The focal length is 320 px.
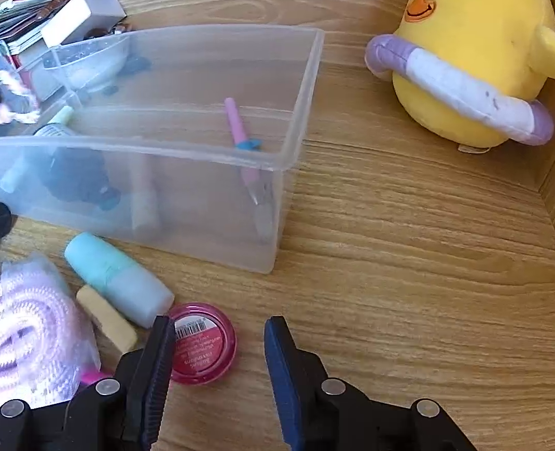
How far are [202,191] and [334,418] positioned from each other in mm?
87

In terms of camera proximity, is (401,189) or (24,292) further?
(401,189)

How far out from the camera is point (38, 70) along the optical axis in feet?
0.70

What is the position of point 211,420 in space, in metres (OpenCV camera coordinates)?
(-0.023, 0.077, 0.108)

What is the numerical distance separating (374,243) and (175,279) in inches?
4.14

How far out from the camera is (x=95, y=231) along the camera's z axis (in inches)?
6.38

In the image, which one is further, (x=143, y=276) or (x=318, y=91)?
(x=318, y=91)

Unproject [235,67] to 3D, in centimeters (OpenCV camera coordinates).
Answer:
(-2.7, -12.2, 22.4)

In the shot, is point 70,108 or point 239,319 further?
point 70,108

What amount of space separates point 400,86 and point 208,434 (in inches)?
9.71

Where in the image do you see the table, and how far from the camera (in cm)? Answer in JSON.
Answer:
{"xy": [403, 240], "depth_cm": 17.0}

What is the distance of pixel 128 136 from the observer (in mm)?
230

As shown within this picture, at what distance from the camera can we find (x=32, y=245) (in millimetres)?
161

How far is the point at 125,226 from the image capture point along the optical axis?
0.15 metres

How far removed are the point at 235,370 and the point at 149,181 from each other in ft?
0.28

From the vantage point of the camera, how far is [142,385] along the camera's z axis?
69 mm

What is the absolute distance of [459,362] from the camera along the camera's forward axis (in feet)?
0.41

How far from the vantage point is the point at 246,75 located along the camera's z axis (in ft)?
0.75
